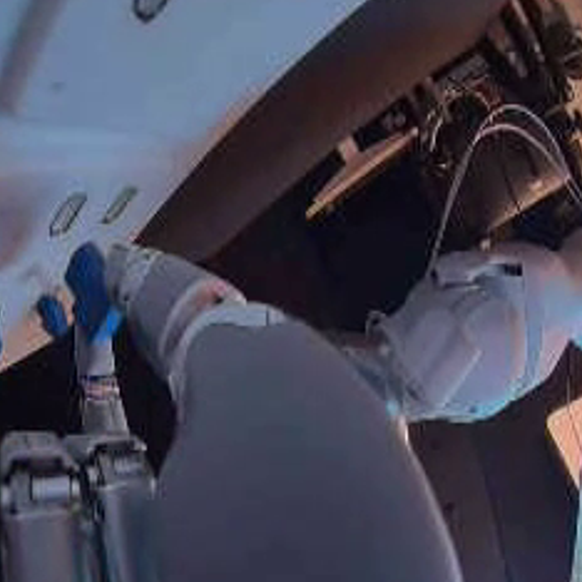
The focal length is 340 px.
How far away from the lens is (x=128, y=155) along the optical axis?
13.4 cm

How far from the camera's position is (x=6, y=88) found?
0.061 metres

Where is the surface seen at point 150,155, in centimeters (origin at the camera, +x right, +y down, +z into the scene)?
(-6.3, -5.5, 15.1)

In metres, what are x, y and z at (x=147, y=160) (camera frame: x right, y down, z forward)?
(-0.065, -0.054, 0.153)

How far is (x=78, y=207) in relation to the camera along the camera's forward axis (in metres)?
0.129

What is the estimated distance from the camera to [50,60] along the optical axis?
0.065m

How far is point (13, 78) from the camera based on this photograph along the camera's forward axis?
0.061m

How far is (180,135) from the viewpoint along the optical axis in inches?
6.30

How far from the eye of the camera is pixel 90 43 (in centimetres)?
7.2

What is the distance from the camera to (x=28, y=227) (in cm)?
10.6

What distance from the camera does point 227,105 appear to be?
175 mm

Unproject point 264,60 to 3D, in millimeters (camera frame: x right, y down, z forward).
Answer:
(-7, -92, 160)
